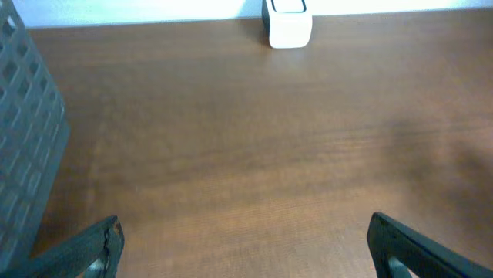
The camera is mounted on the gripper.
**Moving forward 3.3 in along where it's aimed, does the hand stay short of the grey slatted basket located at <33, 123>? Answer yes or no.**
yes

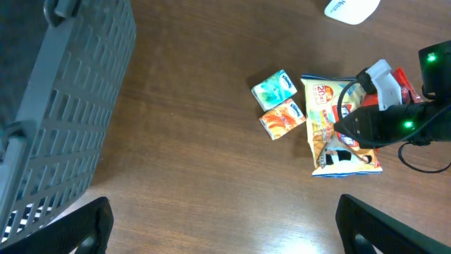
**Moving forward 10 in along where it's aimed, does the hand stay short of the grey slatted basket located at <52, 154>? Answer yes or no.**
no

